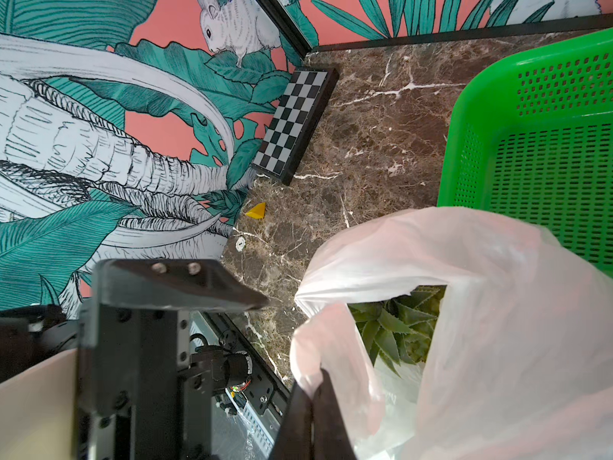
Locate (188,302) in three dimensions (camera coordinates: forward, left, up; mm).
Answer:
(116, 53, -31)

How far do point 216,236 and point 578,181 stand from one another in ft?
2.528

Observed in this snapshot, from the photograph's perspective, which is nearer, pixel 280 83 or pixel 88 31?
pixel 88 31

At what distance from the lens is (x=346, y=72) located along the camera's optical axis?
0.631 m

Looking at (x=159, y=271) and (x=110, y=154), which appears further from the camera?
(x=110, y=154)

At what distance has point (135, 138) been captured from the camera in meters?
0.564

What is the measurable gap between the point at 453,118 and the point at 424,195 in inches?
5.04

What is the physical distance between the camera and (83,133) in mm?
506

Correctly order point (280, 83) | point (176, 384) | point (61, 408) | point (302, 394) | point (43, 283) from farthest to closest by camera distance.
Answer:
point (280, 83), point (43, 283), point (176, 384), point (61, 408), point (302, 394)

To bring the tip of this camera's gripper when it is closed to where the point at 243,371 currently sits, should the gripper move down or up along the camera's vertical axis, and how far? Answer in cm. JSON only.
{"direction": "down", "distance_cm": 23.6}

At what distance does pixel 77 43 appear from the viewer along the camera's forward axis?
461 millimetres

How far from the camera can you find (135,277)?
0.400 ft

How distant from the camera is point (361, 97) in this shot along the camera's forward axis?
1.917 feet

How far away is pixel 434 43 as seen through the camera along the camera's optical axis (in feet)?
1.663

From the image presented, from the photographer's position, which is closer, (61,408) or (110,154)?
(61,408)

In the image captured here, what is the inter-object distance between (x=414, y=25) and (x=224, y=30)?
1.396 feet

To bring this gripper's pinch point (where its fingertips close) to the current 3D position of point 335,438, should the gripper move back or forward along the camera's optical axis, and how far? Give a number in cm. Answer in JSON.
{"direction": "back", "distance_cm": 3.0}

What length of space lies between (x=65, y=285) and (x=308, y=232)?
544mm

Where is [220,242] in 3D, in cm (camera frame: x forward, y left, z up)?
(79.8, 26.4, -3.8)

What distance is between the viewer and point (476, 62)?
44.7cm

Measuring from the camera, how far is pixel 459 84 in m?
0.457

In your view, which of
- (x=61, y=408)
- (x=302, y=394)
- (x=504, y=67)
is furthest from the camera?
(x=504, y=67)

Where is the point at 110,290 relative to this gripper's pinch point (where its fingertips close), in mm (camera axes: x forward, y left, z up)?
(29, 95, 26)

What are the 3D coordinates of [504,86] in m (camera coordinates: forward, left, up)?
(0.342, -0.263, 0.176)

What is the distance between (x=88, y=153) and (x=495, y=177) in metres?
0.737

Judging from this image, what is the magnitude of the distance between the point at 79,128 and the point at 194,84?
24.7 cm

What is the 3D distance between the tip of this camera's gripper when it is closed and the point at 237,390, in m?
0.591
